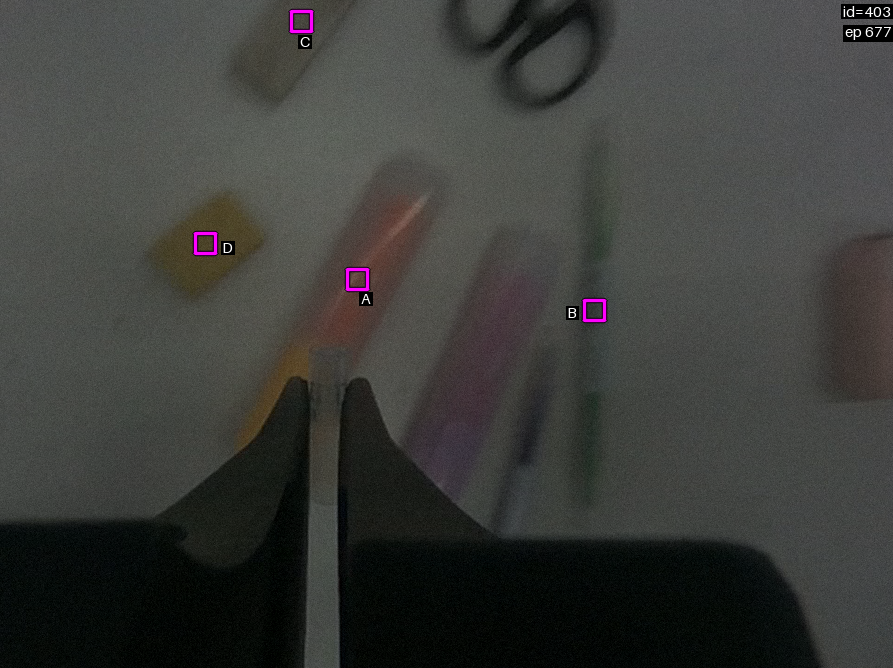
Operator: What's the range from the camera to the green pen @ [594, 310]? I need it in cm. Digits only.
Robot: 27.7
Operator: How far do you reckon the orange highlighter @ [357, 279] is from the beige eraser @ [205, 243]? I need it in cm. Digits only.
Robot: 5.2
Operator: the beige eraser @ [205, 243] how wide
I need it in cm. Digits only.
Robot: 2.1
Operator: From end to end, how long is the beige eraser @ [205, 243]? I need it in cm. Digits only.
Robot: 3.3
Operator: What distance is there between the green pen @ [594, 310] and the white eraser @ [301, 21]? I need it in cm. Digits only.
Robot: 15.0
